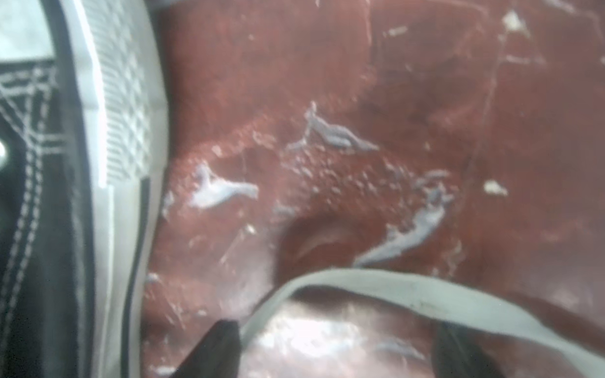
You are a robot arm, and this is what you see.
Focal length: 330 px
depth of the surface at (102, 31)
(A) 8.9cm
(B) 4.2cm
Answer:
A
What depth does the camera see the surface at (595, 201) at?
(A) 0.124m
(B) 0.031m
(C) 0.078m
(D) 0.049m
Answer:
C
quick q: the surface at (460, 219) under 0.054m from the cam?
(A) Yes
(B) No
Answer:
B
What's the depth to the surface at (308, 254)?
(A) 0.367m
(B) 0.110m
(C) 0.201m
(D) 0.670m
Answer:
B
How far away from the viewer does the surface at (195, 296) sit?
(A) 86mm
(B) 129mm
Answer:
B
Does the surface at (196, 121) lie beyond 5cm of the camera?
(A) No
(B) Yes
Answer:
B
